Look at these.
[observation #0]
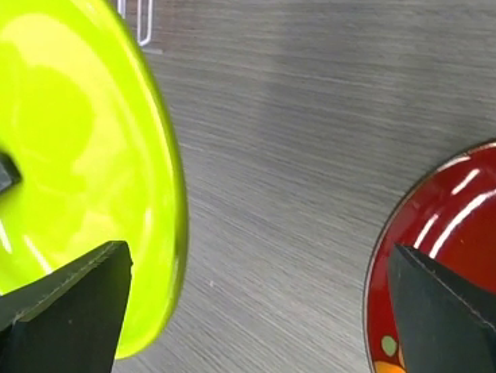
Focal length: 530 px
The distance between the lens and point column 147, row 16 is 0.478 metres.
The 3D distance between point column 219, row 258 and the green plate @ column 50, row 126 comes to 0.200 metres.
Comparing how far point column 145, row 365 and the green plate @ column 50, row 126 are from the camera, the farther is point column 145, row 365.
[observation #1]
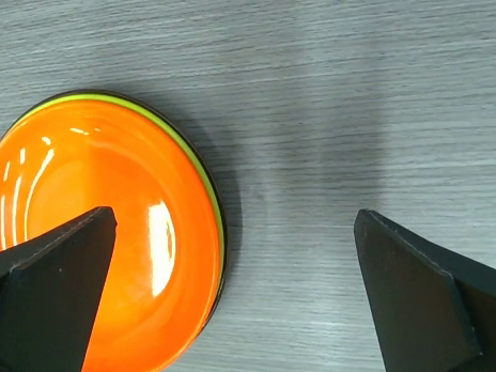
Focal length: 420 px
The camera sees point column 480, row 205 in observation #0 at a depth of 0.223 metres.
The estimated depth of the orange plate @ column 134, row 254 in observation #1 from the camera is 0.230 metres.
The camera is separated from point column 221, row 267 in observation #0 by 0.374 metres.
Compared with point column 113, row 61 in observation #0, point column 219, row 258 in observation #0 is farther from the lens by 0.223 metres.
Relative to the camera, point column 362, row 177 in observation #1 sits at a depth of 0.207 metres.
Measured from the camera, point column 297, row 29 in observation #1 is 0.204 metres away.
